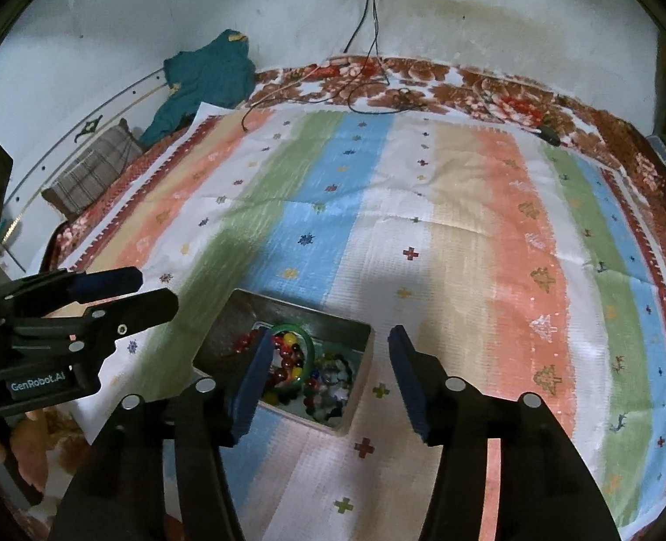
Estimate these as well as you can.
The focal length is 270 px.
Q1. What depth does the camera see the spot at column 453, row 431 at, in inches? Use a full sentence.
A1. From where the picture was taken, the spot at column 453, row 431 is about 2.3 inches away.

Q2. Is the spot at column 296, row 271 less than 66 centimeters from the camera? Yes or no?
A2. yes

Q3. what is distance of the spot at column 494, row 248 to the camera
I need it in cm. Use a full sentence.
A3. From the lens, the spot at column 494, row 248 is about 31.9 centimeters away.

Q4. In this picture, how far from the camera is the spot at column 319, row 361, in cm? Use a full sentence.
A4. The spot at column 319, row 361 has a depth from the camera of 26.2 centimeters.

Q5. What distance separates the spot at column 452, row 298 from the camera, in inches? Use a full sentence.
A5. In this image, the depth of the spot at column 452, row 298 is roughly 11.4 inches.

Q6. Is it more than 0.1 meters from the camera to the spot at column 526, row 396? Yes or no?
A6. no

